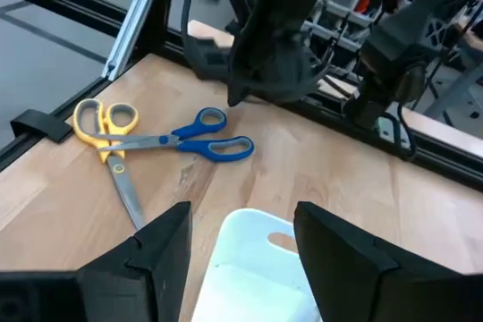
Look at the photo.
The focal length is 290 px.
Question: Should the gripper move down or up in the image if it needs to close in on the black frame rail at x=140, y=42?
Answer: up

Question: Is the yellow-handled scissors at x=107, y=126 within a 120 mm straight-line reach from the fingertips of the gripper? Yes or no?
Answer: no

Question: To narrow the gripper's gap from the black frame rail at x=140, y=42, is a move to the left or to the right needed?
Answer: left

